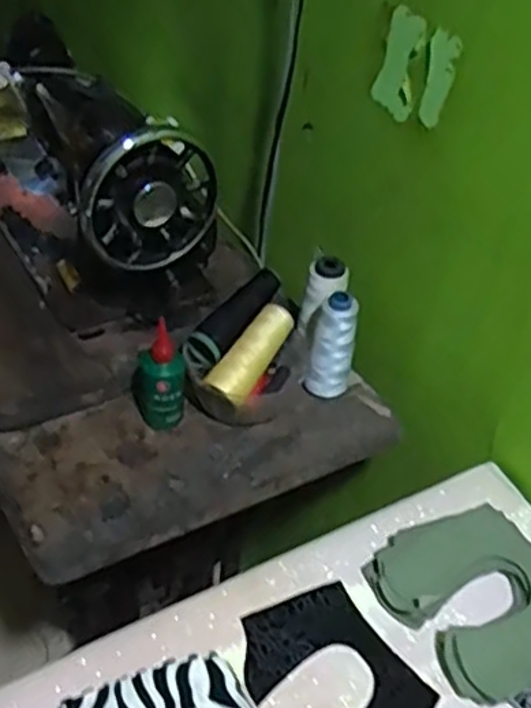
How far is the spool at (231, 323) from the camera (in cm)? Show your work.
Endpoints: (271, 271), (186, 368)
True size ≈ 12.8 cm
Apparent size = √((271 − 186)² + (368 − 271)²) = 129 px
Focal length ≈ 790 px
Depth = focal length × true size / apparent size = 790 × 12.8 / 129 = 78.4 cm
